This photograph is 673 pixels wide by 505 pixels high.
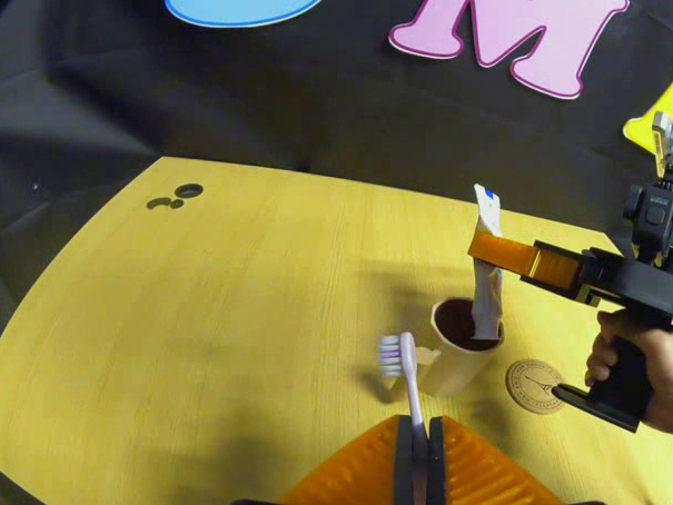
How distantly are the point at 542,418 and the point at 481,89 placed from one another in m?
0.575

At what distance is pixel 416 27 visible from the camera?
44.0cm

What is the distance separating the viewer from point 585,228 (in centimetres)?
70.5

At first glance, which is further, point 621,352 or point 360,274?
point 360,274

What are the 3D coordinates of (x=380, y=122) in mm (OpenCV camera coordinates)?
(67, -258, 585)

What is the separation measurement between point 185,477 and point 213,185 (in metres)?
0.537

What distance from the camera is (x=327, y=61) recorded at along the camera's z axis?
506 mm

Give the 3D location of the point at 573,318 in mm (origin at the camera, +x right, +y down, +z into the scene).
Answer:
(377, 122, 472)

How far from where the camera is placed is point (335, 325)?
16.64 inches

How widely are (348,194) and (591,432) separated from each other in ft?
1.972

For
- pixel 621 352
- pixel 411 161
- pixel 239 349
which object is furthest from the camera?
pixel 411 161

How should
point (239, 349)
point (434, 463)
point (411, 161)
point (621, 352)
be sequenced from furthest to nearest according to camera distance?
point (411, 161)
point (239, 349)
point (621, 352)
point (434, 463)

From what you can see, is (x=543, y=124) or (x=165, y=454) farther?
(x=543, y=124)

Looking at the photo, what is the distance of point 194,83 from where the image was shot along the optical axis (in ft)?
1.754

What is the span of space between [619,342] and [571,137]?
530 mm

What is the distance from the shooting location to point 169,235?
1.681 feet

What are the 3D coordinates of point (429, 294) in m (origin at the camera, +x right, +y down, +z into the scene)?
(0.130, 0.067, 0.485)

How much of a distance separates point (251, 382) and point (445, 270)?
341mm

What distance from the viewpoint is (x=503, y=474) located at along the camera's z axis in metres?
0.081

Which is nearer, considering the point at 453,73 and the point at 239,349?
the point at 239,349

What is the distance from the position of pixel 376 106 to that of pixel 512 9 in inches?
11.77

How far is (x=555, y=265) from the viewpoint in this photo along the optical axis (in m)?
0.230

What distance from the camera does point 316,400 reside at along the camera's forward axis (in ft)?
1.101
